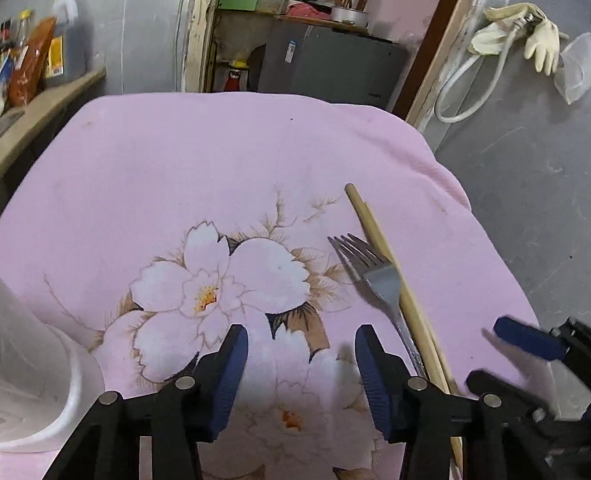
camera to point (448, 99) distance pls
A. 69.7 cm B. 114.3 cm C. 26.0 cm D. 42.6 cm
A
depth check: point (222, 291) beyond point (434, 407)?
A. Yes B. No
A
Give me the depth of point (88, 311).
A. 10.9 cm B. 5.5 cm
A
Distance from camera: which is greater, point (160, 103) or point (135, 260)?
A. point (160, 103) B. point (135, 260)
A
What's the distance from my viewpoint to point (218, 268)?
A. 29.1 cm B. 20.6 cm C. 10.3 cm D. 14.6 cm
D
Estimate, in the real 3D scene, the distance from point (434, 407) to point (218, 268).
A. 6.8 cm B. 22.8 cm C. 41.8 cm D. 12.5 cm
D
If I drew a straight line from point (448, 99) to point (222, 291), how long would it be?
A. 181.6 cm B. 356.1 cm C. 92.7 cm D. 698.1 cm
C
